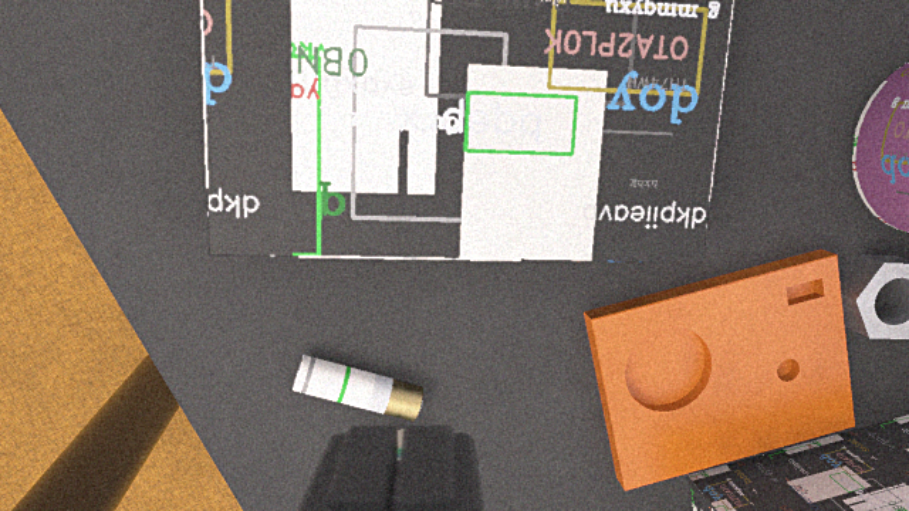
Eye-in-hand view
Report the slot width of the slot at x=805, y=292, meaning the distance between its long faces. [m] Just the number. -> 0.008
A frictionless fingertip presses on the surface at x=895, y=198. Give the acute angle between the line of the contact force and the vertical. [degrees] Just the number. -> 90
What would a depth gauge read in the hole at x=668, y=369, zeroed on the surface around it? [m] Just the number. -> 0.007
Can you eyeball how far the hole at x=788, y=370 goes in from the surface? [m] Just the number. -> 0.006
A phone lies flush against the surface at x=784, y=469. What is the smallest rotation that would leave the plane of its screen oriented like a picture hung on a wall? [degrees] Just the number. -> 0
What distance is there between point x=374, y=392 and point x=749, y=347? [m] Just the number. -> 0.155
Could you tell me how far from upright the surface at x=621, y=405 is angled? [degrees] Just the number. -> 90
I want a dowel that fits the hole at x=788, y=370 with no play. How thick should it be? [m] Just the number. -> 0.010
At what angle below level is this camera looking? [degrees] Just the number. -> 76
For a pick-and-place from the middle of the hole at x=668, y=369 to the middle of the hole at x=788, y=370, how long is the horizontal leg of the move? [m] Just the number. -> 0.053
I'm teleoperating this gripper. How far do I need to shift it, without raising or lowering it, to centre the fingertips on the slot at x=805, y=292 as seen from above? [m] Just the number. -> 0.174
